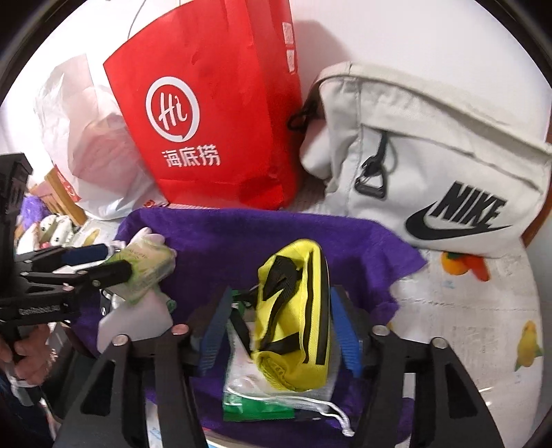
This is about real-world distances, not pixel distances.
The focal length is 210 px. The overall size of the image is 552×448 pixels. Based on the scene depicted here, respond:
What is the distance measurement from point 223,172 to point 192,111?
8.1 cm

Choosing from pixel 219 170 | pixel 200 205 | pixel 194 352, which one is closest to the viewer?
pixel 194 352

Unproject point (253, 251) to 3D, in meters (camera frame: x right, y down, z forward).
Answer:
(-0.030, 0.019, 0.231)

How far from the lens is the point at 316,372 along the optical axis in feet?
0.326

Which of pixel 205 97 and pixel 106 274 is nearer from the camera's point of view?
pixel 106 274

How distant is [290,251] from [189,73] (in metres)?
0.192

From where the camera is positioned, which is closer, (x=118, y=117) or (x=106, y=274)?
(x=106, y=274)

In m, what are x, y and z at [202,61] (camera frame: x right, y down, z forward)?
(-0.072, -0.158, 0.137)

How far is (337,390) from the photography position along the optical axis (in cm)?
12.2

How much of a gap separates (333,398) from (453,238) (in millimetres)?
192

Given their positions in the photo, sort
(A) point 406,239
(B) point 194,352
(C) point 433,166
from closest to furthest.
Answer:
(B) point 194,352
(C) point 433,166
(A) point 406,239

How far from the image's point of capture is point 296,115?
221mm

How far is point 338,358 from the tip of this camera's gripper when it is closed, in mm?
68

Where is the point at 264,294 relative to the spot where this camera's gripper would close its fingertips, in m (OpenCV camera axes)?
(-0.013, 0.008, 0.023)

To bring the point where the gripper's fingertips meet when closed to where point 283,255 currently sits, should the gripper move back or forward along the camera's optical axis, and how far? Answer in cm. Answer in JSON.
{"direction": "forward", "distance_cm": 2.4}

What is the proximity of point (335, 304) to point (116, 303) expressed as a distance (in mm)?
229

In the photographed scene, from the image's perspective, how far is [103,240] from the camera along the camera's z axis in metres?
0.293

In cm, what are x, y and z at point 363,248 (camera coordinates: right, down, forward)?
(7.8, 1.4, 19.0)

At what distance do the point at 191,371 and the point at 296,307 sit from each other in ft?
0.269

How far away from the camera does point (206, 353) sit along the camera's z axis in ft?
0.230

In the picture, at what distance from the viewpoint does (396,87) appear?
0.125 m

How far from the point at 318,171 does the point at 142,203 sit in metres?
0.298

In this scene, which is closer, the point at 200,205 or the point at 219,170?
the point at 219,170

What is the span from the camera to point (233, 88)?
155 mm

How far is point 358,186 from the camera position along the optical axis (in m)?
0.189

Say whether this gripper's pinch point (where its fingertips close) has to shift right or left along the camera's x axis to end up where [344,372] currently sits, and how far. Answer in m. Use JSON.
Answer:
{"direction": "right", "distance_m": 0.046}

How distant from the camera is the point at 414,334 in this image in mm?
152
